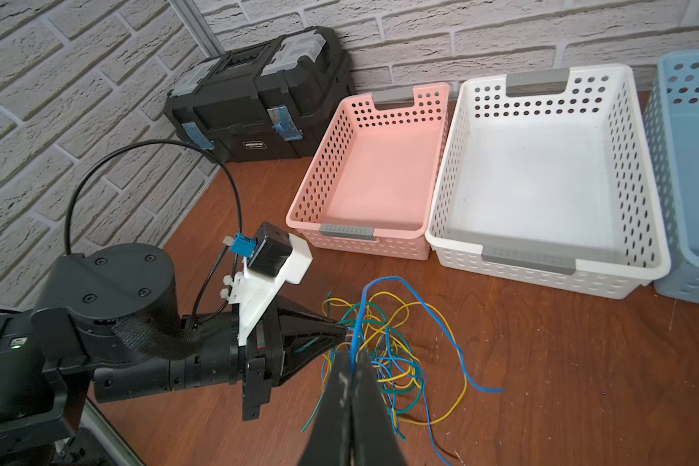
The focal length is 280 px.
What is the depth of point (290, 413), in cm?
34.4
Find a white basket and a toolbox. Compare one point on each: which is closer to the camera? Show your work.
White basket: at (547, 210), depth ≈ 37.9 cm
Toolbox: at (255, 101), depth ≈ 52.8 cm
Compare the depths: 37.9 < 52.8
Closer to the camera: white basket
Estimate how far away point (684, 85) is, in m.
0.368
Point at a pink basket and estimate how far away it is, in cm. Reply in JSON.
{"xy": [361, 203], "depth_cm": 48.9}
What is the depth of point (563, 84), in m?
0.416
